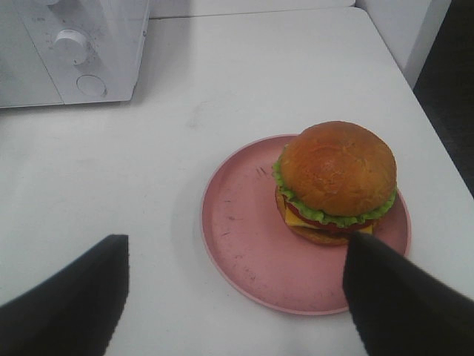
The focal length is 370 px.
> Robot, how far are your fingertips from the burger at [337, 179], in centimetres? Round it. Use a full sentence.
From the end effector fingertips to the burger at [337, 179] it is 22 cm.
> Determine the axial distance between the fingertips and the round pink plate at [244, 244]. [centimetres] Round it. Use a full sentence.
The round pink plate at [244, 244] lies ahead of the gripper tips, along the gripper axis, by 22 cm.
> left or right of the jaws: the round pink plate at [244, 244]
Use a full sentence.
For alignment with the round pink plate at [244, 244], the direction of travel is right.
